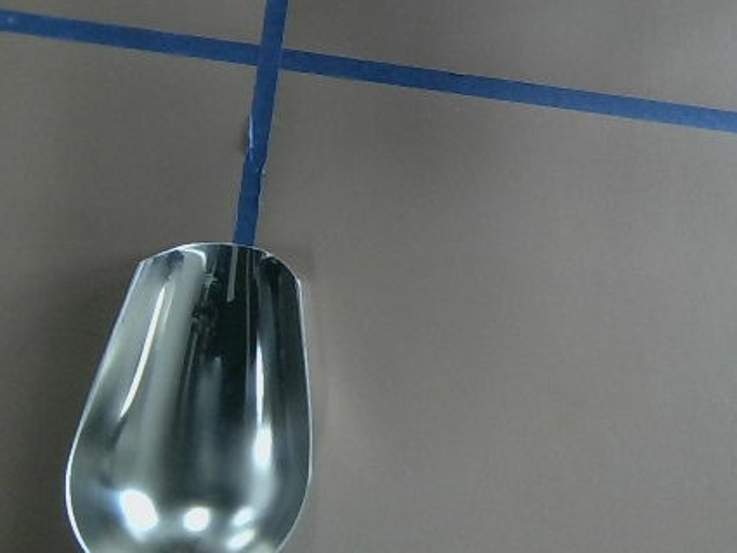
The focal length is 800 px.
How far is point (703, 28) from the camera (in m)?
0.39
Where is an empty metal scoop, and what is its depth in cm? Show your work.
Pixel: (196, 429)
Edge pixels: (83, 409), (308, 484)
Span in the image = sqrt((308 - 83)**2 + (484 - 409)**2) = 237 px
Real span ~ 9.9 cm
Depth = focal length * real span / span in the image = 800 * 9.9 / 237 = 33.4 cm
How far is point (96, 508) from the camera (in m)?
0.33
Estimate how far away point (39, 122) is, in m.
0.37
